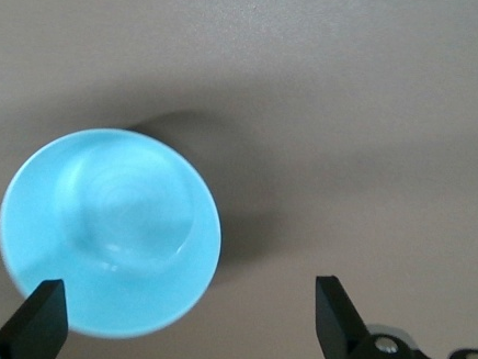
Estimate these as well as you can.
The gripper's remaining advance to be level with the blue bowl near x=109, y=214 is 4.6 in.
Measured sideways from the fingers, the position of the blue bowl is 2.4 in left.
